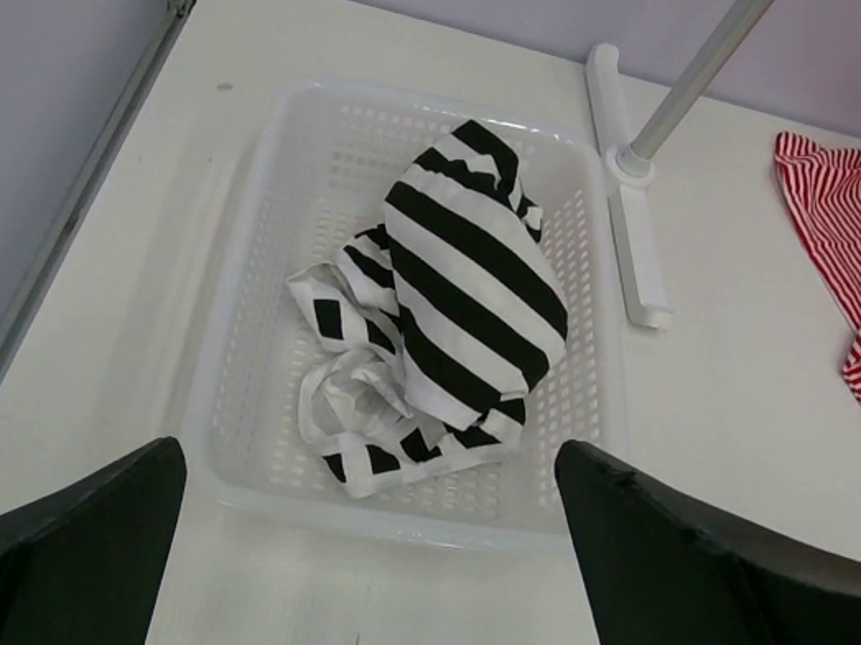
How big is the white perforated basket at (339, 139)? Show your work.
True size ≈ 26.7 cm
Edges: (220, 283), (621, 358)
Size in the image = √((621 - 220)² + (358 - 283)²) = 408 px
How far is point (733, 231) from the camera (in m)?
0.654
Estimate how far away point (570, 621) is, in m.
0.445
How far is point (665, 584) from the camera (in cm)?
9.5
